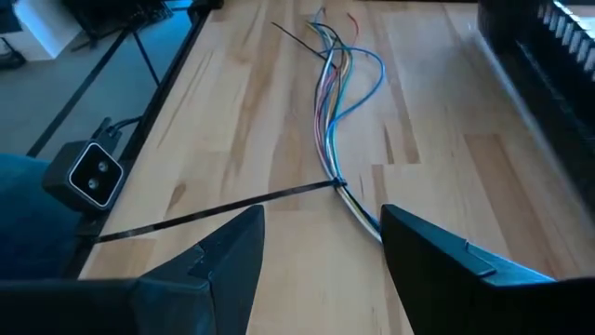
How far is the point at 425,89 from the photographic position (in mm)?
324

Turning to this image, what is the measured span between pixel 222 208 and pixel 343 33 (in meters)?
0.30

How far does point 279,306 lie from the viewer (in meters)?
0.20

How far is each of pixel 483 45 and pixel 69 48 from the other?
2.99m

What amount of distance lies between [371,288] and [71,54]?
2.95 m

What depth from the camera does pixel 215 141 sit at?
310 mm

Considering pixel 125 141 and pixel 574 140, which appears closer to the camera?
pixel 574 140

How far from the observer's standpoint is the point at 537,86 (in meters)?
0.28

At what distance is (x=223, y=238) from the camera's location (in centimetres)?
7.4

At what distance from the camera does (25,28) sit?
2.14 m

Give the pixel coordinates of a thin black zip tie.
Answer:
[214, 209]

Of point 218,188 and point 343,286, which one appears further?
point 218,188

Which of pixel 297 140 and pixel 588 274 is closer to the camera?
pixel 588 274

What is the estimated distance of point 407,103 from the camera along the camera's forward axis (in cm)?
31.3

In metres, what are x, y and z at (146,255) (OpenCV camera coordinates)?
(-0.119, 0.070, 0.237)

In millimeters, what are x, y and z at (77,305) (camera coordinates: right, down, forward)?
(-25, 16, 34)

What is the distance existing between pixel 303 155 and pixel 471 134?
6.22 inches

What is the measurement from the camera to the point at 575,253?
203 millimetres
